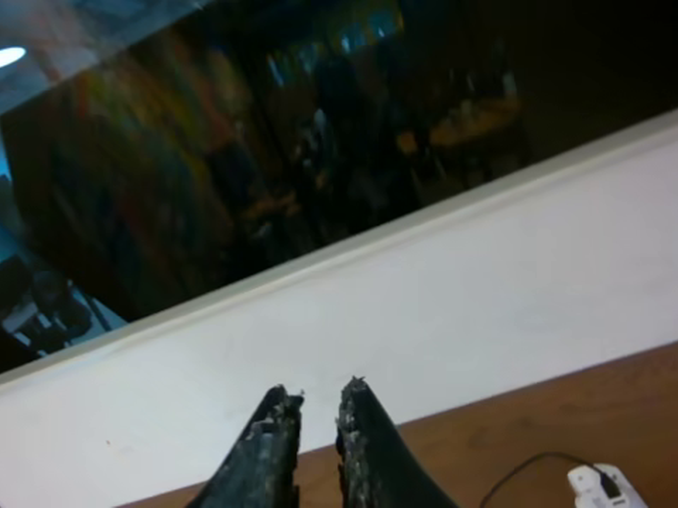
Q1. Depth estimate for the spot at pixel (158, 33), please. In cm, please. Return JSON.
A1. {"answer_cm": 71}

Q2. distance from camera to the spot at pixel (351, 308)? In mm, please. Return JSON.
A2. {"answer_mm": 810}

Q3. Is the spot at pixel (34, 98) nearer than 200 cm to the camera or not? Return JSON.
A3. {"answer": true}

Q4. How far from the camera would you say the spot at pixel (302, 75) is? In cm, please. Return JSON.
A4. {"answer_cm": 76}

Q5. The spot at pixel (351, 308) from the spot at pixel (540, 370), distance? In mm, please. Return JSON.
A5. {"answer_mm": 359}

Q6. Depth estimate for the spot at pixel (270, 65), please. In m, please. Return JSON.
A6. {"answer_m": 0.75}

